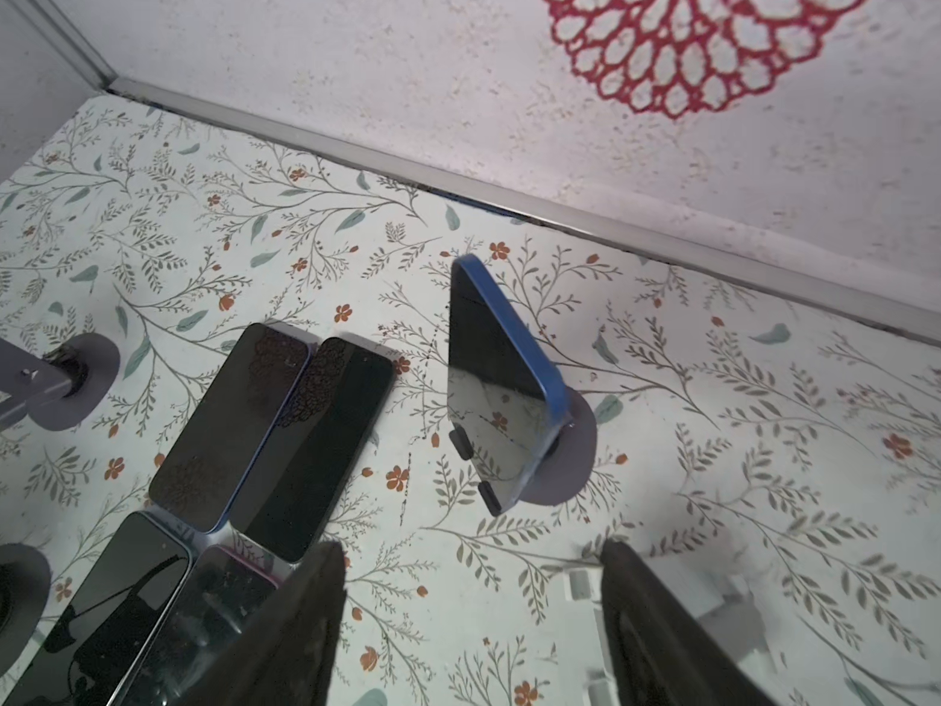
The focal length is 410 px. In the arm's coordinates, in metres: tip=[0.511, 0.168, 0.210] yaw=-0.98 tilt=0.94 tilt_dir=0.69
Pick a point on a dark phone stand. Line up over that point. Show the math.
Dark phone stand: at (0, 372)
Where the gripper would land: (509, 556)
Offset right in the picture ≈ -0.364 m
Offset up in the picture ≈ 0.116 m
Picture right, in the arm's axes = (cos(yaw), sin(yaw)) = (cos(-0.98), sin(-0.98)) = (0.557, -0.830)
Picture up, in the arm's axes = (-sin(yaw), cos(yaw)) = (0.830, 0.557)
Move = offset right × picture right + offset up × picture up = -0.364 × (0.557, -0.830) + 0.116 × (0.830, 0.557) = (-0.106, 0.367) m
Target = tip + move = (0.511, 0.168) + (-0.106, 0.367) = (0.405, 0.535) m
Distance to move = √((-0.106)² + 0.367²) = 0.382 m
Lined up before the move (within 0.02 m)? 0.382 ≥ 0.02, so no
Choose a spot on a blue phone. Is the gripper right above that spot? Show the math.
Blue phone: at (506, 387)
Where the gripper would land: (509, 556)
Offset right in the picture ≈ 0.009 m
Offset up in the picture ≈ 0.054 m
Picture right, in the arm's axes = (cos(yaw), sin(yaw)) = (cos(-0.98), sin(-0.98)) = (0.557, -0.830)
Picture up, in the arm's axes = (-sin(yaw), cos(yaw)) = (0.830, 0.557)
Move = offset right × picture right + offset up × picture up = 0.009 × (0.557, -0.830) + 0.054 × (0.830, 0.557) = (0.050, 0.023) m
Target = tip + move = (0.511, 0.168) + (0.050, 0.023) = (0.561, 0.191) m
Distance to move = √(0.050² + 0.023²) = 0.055 m
Lined up (within 0.02 m)? 0.055 ≥ 0.02, so no
